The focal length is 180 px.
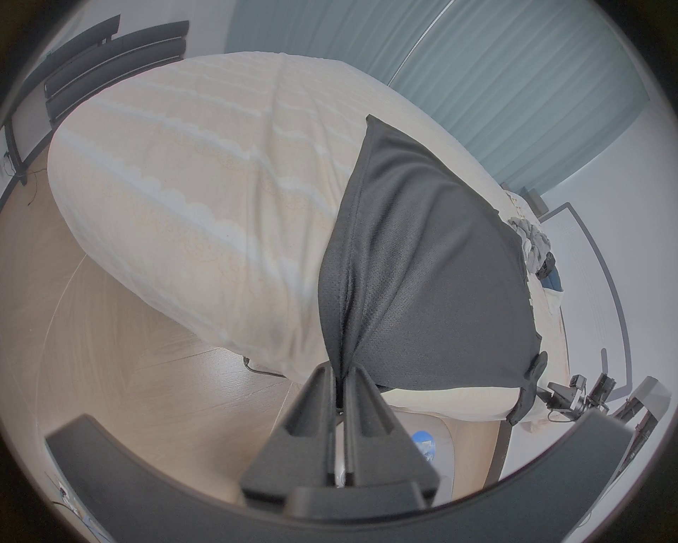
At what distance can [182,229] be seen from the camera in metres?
0.10

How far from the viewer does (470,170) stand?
23.37 inches

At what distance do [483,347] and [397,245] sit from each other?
165mm

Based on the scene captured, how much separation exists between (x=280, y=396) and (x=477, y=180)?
3.327 ft

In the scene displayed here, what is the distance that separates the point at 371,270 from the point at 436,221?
14.0 centimetres

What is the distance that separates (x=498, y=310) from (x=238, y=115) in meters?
0.43

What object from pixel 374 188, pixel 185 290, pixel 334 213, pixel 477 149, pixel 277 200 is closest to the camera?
pixel 185 290

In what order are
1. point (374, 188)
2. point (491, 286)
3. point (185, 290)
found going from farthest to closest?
point (491, 286)
point (374, 188)
point (185, 290)

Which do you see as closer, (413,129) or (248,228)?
(248,228)

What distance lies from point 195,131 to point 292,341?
22.1 centimetres

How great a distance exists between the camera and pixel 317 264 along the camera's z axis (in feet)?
0.43

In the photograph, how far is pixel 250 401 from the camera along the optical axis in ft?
1.29

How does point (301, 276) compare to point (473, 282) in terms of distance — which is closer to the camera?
point (301, 276)

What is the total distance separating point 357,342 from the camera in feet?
0.39

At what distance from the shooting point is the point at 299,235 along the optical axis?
0.443ft

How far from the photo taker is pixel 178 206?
10.2 cm

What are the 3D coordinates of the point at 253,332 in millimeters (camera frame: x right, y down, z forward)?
(-57, 41, 114)

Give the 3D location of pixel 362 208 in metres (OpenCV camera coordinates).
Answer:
(0.023, -0.060, 0.166)

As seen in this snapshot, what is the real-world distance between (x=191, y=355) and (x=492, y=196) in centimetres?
120.5

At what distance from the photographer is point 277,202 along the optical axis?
5.42 inches

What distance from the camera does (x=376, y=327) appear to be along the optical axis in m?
0.13

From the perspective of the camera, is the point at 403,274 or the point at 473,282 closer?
the point at 403,274

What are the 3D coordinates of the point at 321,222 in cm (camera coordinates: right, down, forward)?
(-1.4, -4.1, 14.9)
